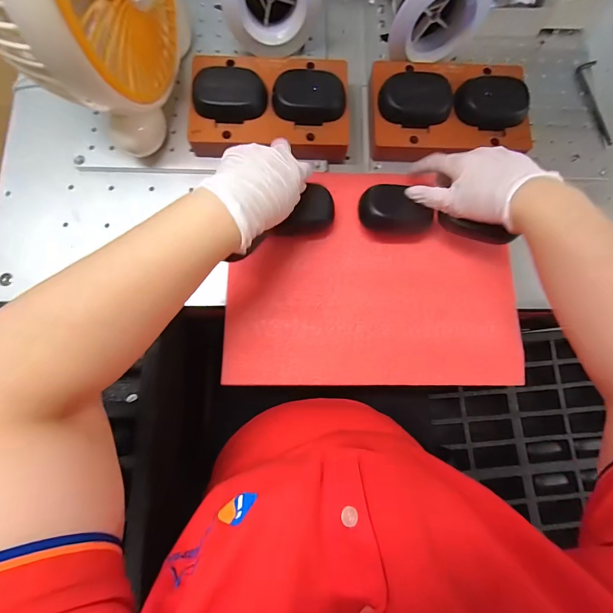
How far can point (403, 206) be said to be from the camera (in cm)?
38.2

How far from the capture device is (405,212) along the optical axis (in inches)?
15.15

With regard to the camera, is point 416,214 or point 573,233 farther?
point 416,214

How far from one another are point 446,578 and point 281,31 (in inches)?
21.64

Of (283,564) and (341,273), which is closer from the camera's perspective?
(283,564)

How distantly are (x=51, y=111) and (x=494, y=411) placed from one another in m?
0.873

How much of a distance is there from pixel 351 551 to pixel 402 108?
1.431ft

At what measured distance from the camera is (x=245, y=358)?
13.94 inches

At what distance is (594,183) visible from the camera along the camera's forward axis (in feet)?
1.338

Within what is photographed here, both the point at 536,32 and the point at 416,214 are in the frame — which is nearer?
the point at 416,214

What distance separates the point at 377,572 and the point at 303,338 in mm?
222

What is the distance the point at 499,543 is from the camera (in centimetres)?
17.9

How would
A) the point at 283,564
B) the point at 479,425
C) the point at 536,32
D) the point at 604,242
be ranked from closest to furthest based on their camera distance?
the point at 283,564 → the point at 604,242 → the point at 536,32 → the point at 479,425

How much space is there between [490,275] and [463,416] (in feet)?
1.218

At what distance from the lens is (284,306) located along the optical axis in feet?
1.227

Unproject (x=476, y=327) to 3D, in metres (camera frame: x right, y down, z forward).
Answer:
(0.199, 0.025, 0.371)

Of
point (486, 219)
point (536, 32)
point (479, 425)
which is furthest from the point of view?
point (479, 425)

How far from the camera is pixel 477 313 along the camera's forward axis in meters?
0.374

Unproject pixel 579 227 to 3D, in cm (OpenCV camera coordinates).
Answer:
(21.8, -6.3, 25.2)

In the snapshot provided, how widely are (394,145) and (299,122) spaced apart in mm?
118

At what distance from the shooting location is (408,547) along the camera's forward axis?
0.605ft

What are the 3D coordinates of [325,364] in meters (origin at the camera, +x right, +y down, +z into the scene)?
(0.021, 0.065, 0.355)

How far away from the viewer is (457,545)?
180mm
